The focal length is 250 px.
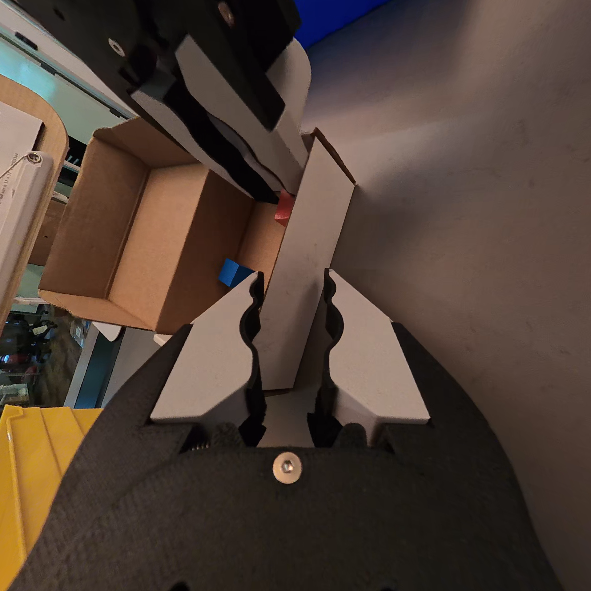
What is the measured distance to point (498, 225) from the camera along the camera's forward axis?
120mm

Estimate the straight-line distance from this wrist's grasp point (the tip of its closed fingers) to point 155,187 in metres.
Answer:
0.186

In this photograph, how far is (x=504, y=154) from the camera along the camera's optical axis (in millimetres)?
125

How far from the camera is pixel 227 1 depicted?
3.11 inches

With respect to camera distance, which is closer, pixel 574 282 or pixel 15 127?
pixel 574 282

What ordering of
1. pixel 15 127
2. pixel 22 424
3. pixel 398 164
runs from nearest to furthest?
pixel 398 164
pixel 22 424
pixel 15 127

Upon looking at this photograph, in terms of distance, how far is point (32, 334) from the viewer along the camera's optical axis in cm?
404.7

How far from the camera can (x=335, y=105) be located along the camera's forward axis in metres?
0.206

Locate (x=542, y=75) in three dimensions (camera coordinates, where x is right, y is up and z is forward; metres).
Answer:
(0.122, 0.108, 0.122)

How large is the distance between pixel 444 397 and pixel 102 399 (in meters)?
0.456

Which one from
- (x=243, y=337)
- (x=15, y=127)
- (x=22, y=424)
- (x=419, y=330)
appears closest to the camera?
(x=243, y=337)

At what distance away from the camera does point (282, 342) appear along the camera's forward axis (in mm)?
149

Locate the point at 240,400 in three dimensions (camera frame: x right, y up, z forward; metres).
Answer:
(-0.015, -0.030, 0.070)

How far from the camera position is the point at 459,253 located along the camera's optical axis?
0.127 m

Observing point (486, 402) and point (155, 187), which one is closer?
point (486, 402)

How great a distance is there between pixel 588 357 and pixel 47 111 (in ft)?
1.644

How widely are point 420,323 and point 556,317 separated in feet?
0.167

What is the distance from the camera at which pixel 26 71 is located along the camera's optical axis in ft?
8.990

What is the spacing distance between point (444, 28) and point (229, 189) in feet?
0.597

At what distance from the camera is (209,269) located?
0.216 metres

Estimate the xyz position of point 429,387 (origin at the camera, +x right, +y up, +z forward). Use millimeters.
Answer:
(38, -26, 70)

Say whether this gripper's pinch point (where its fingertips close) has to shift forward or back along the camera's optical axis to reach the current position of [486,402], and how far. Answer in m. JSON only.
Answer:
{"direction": "back", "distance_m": 0.044}

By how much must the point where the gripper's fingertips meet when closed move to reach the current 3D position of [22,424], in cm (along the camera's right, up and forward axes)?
(-25.2, -13.4, 7.7)

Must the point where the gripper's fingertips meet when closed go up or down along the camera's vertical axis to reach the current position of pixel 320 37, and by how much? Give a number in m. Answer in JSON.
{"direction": "up", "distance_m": 0.228}

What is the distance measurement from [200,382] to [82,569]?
3.8cm

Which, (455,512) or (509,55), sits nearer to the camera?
(455,512)
